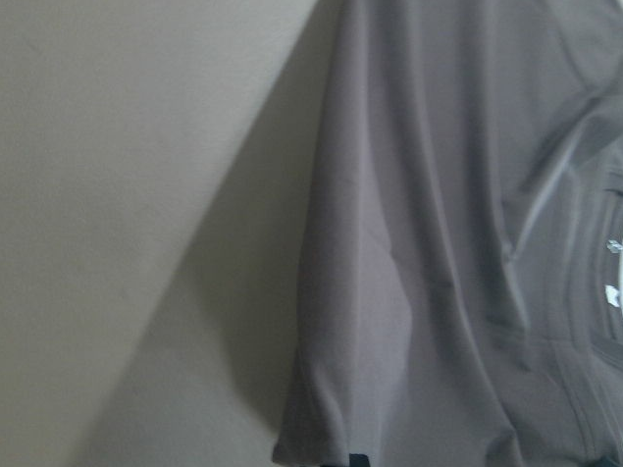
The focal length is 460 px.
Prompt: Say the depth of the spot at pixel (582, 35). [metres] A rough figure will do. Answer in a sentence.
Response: The spot at pixel (582, 35) is at a depth of 0.42 metres.

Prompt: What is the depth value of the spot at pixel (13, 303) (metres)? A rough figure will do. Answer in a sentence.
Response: The camera sees the spot at pixel (13, 303) at a depth of 0.19 metres.

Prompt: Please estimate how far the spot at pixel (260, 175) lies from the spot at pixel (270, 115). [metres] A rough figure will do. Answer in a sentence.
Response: In the real scene, the spot at pixel (260, 175) and the spot at pixel (270, 115) are separated by 0.03 metres, point to point.

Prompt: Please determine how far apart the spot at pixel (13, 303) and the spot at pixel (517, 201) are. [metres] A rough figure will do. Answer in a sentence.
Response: The distance separating the spot at pixel (13, 303) and the spot at pixel (517, 201) is roughly 0.33 metres.

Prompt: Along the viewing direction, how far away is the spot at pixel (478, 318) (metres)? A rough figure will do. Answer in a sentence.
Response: Along the camera's viewing axis, the spot at pixel (478, 318) is 0.32 metres out.

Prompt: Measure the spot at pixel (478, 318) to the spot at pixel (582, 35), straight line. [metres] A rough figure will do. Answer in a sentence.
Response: Taking depth into account, the spot at pixel (478, 318) and the spot at pixel (582, 35) are 0.29 metres apart.

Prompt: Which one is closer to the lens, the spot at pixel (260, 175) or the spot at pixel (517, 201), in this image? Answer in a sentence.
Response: In the comparison between the spot at pixel (260, 175) and the spot at pixel (517, 201), the closer to the camera is the spot at pixel (260, 175).

